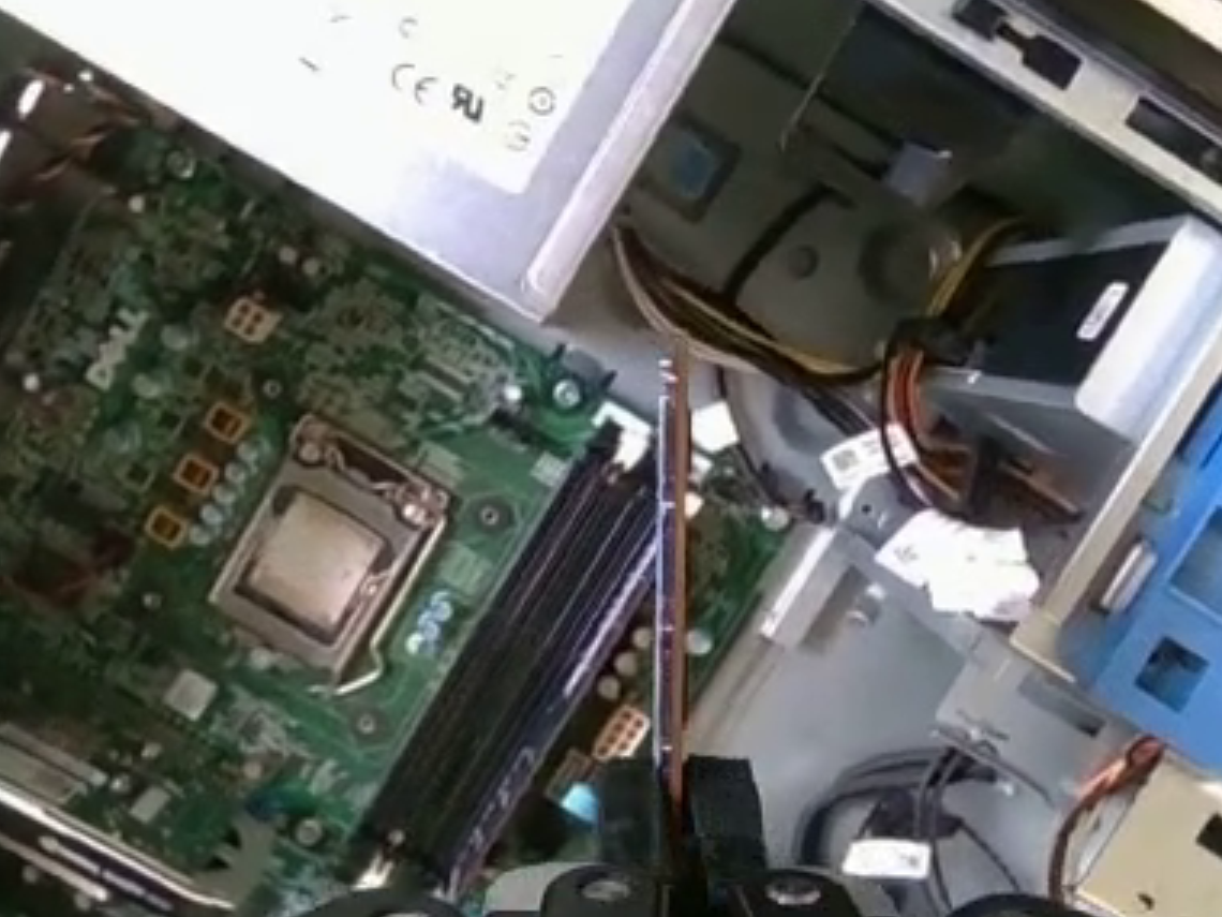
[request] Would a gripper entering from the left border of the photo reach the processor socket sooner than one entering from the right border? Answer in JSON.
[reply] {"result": "yes"}
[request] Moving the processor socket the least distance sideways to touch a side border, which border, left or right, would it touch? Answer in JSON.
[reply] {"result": "left"}
